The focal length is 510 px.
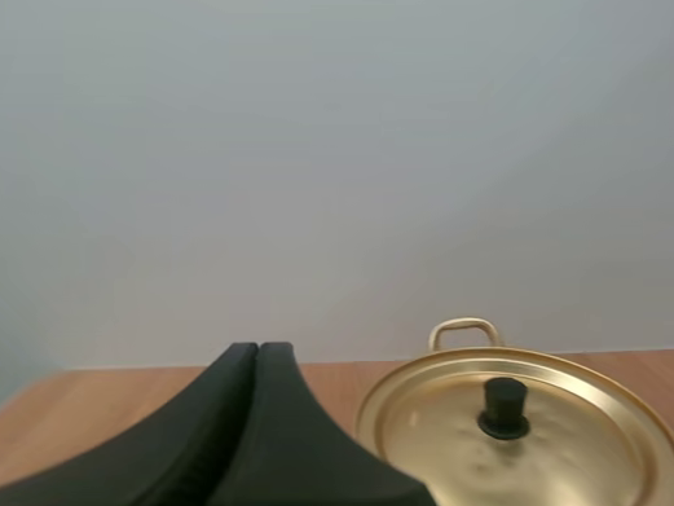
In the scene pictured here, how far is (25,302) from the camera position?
50.7 cm

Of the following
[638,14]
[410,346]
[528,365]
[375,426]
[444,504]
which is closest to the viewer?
[444,504]

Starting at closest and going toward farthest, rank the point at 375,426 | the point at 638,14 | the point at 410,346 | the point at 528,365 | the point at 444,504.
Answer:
1. the point at 444,504
2. the point at 375,426
3. the point at 528,365
4. the point at 638,14
5. the point at 410,346

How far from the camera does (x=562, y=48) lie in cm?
40.4

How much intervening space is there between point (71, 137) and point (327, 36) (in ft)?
0.81

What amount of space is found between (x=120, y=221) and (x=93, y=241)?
37mm

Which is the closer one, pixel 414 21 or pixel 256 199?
pixel 414 21

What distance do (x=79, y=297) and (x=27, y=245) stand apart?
0.07 m

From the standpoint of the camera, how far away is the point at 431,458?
270 mm

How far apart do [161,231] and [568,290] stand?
0.39 m

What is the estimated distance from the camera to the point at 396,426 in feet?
0.99

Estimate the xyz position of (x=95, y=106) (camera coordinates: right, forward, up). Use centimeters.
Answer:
(-21.3, 43.4, 12.9)

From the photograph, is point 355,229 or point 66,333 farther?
point 66,333

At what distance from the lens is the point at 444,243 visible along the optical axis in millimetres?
467

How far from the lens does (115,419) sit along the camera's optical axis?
438 millimetres

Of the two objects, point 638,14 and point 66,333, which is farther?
point 66,333

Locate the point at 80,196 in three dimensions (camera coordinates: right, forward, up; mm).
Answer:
(-241, 464, 54)

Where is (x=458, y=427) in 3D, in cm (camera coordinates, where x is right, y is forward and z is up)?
(6.9, 28.6, -9.9)

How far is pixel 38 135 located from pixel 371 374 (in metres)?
0.38

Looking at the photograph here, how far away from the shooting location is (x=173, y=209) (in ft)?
1.53

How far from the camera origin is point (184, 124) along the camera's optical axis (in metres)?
0.44

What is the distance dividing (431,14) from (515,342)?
12.19 inches

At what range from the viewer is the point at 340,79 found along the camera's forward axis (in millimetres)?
419
